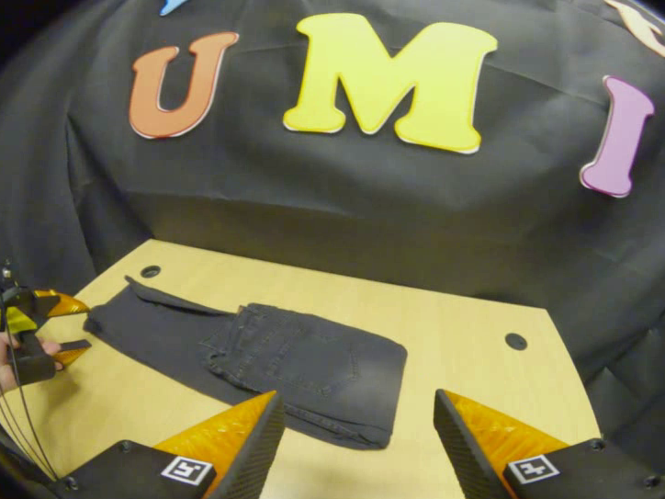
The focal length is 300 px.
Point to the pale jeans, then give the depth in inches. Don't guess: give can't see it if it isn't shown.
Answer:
can't see it
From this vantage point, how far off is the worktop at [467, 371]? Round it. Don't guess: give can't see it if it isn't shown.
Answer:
17 inches.
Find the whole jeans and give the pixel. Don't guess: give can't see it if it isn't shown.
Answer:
[265, 362]
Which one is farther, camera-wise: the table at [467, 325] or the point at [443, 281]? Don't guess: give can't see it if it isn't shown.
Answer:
The point at [443, 281].
